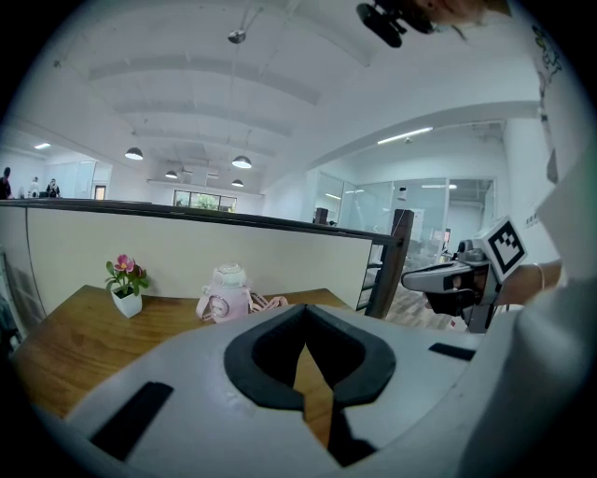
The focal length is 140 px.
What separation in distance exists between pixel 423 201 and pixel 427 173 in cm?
60.4

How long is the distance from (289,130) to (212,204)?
3642 millimetres

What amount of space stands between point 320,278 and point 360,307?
641mm

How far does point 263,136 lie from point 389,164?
3.456m

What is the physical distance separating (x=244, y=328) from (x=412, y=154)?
387.1cm

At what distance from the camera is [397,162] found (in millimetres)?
2728

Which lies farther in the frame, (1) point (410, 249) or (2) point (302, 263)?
(1) point (410, 249)

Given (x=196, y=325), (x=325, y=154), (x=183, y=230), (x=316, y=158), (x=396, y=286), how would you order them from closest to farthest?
(x=196, y=325) < (x=183, y=230) < (x=396, y=286) < (x=325, y=154) < (x=316, y=158)

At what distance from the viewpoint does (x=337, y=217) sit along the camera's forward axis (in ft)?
13.015

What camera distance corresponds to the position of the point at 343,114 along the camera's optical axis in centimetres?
176.6

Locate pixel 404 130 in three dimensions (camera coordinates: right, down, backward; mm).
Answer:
(1113, -1159, -1112)

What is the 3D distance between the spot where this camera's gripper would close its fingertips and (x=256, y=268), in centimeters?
39.4

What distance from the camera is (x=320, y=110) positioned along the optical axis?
7.570 feet

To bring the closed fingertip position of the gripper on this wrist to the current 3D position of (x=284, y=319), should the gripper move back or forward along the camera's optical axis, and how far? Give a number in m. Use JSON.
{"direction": "back", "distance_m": 0.027}

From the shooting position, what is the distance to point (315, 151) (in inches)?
97.29

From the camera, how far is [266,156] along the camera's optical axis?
4.199m

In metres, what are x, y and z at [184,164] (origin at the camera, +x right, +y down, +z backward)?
(-4.296, -2.596, -3.885)

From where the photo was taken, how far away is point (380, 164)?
3.136m

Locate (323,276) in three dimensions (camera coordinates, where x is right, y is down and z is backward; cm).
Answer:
(9.3, 18.3, -61.3)

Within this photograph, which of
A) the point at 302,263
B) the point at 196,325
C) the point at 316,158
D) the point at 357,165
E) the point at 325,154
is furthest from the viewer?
the point at 357,165

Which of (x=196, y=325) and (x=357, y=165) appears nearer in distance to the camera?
(x=196, y=325)

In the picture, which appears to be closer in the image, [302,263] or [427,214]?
[302,263]

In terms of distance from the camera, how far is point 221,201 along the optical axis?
4.679 meters

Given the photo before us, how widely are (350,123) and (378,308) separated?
2.387 meters

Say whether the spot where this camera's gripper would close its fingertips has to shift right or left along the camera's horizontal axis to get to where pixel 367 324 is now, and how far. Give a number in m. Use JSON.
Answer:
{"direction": "right", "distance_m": 0.030}

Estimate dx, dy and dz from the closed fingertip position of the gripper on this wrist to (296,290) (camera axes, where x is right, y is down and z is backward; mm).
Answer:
(-34, 172, -445)

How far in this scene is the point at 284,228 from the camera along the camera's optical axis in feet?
1.624
